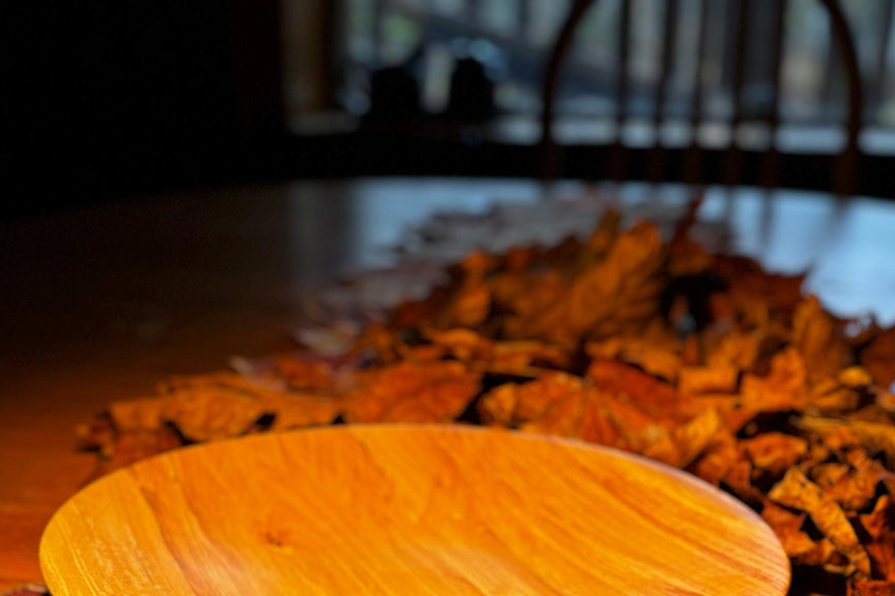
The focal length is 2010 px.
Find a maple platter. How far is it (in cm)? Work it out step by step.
Pixel: (414, 569)
Opposite edges: (42, 558), (785, 582)
Size in pixels = sqrt((785 - 42)^2 + (582 - 558)^2) = 743 px
Real size: about 30.0 cm
Distance = focal length * real size / size in pixels = 2010 * 30.0 / 743 = 81.2 cm
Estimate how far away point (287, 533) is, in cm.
86.0
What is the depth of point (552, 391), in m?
1.014
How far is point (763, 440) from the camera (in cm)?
93.4
